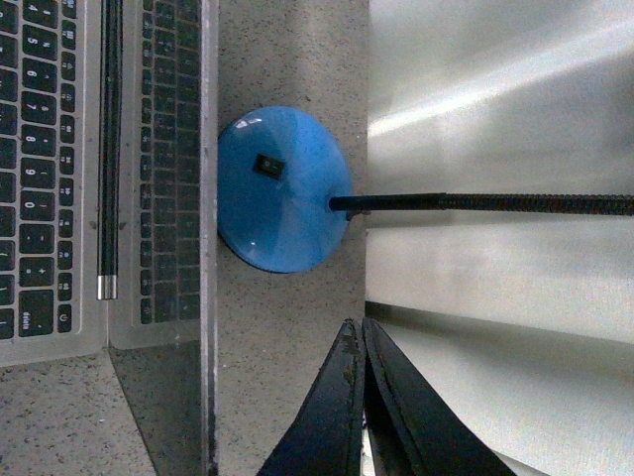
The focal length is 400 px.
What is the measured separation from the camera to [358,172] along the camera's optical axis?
0.398 metres

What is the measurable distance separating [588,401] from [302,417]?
0.259m

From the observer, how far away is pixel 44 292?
0.752 ft

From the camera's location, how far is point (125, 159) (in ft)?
0.853

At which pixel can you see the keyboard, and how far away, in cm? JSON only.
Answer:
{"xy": [39, 149], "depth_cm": 22.9}

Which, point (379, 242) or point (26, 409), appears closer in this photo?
point (26, 409)

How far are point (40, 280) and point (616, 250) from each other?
0.339 metres

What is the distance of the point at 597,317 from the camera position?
9.26 inches

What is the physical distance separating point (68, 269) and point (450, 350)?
29.5 centimetres

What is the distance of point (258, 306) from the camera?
0.326 m

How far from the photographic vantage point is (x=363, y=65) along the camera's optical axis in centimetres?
40.4

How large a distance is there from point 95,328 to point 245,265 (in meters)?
0.115

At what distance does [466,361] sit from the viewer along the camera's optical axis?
32.1cm

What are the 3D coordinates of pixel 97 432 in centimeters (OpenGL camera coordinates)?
(-14.2, -12.3, -25.2)

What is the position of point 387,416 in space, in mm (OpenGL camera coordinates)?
(13, -33, -74)

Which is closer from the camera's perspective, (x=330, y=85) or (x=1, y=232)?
(x=1, y=232)

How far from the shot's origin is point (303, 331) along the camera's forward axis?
1.162 ft

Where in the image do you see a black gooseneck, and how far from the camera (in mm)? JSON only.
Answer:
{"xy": [494, 203], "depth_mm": 224}

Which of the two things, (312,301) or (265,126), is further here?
(312,301)
